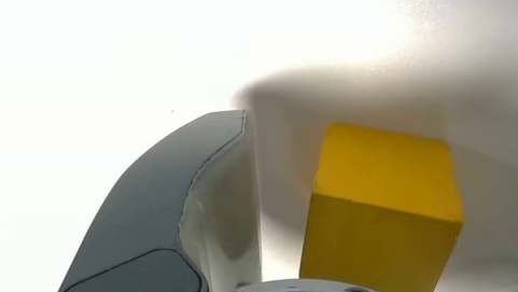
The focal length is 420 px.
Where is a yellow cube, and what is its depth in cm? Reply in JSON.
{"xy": [385, 208], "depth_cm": 11.1}
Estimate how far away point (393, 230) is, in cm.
11.3
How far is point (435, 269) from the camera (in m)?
0.12
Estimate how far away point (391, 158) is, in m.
0.13
